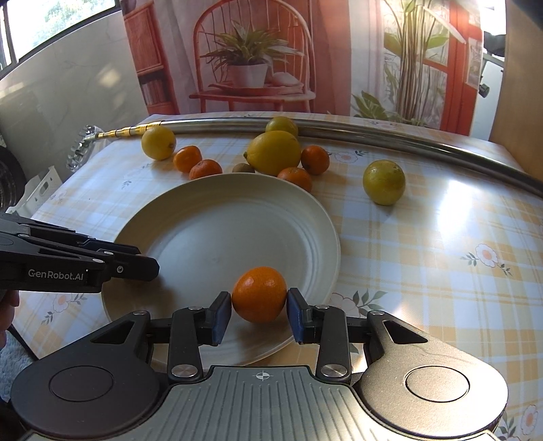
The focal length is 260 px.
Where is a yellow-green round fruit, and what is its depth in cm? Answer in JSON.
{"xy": [383, 181], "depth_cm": 22.4}
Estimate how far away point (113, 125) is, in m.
1.114
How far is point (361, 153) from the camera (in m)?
0.327
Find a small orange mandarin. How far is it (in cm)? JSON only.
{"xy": [259, 294], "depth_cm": 12.8}
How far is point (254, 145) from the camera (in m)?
0.275
